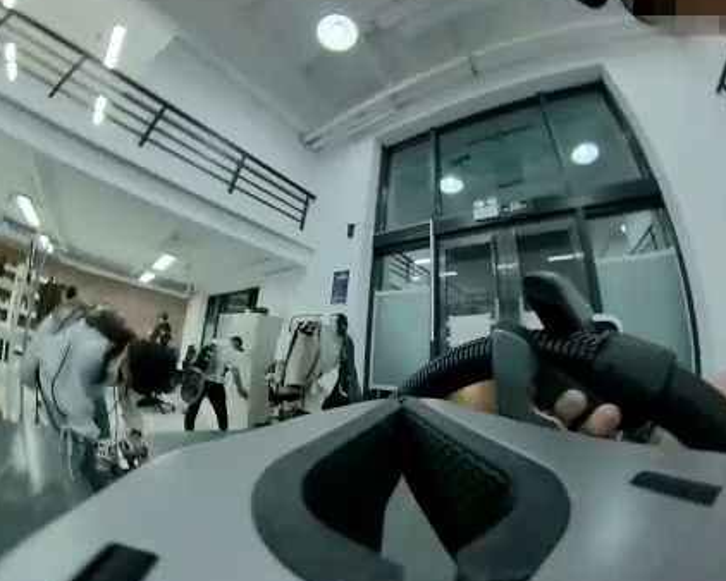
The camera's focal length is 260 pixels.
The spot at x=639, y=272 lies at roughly 173 centimetres from the camera.
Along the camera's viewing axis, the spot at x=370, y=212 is 388 centimetres out.
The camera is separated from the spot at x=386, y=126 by 395 centimetres.
